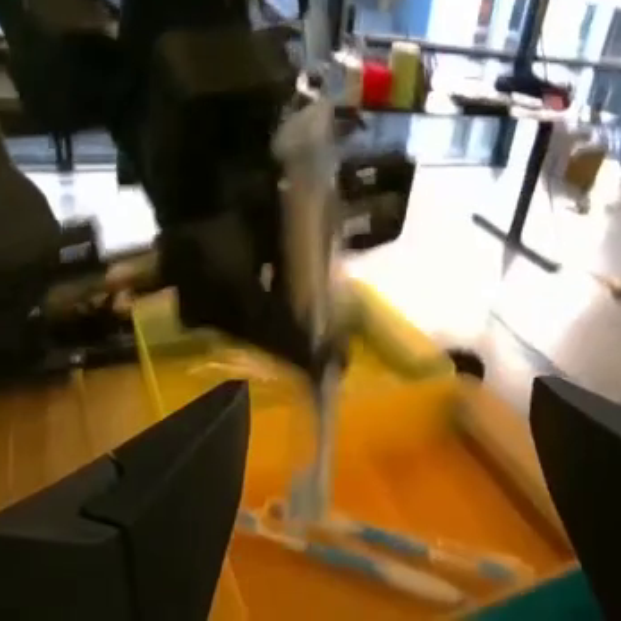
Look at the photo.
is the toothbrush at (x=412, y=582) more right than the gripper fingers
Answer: Yes
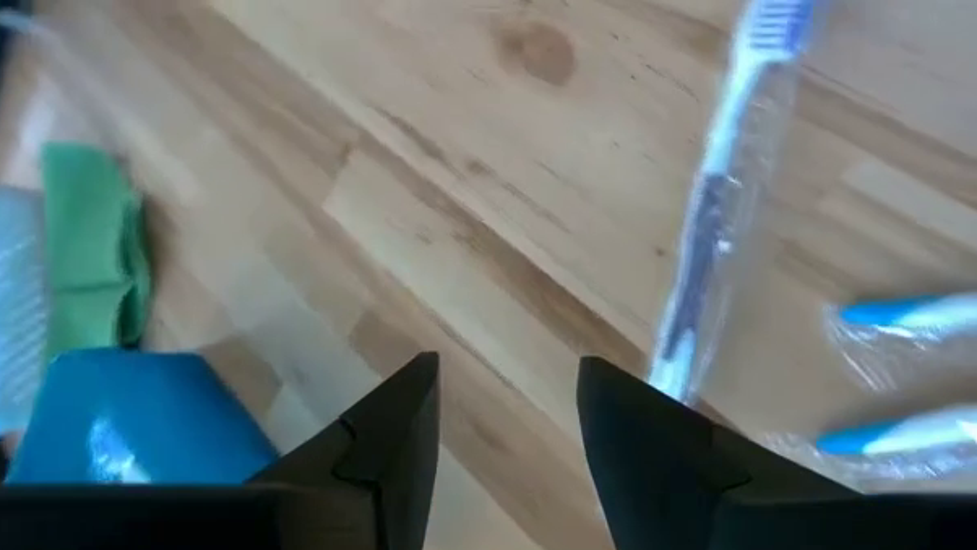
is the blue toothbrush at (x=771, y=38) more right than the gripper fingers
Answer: Yes
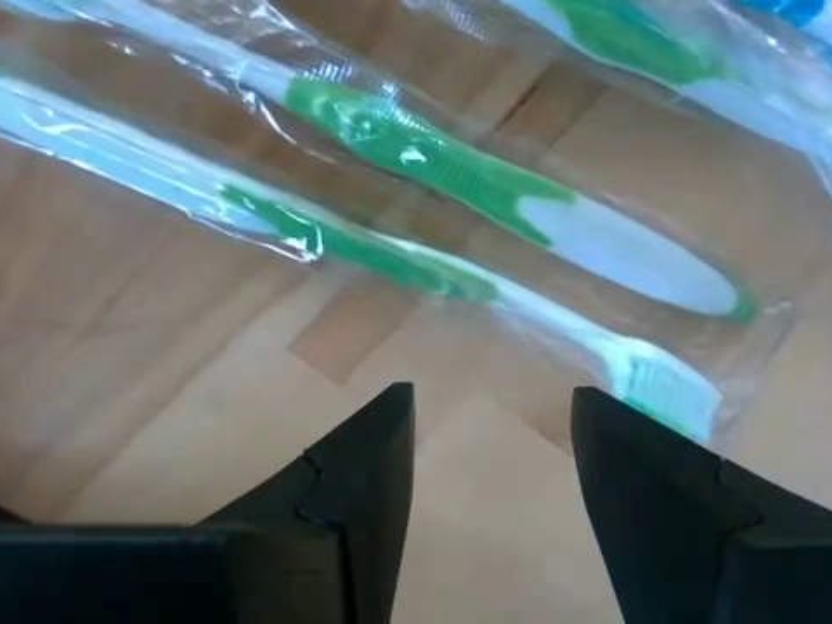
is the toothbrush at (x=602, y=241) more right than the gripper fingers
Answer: Yes
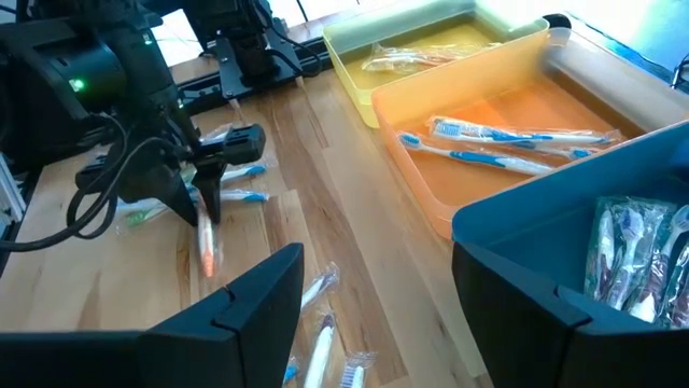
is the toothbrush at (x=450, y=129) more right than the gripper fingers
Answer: Yes
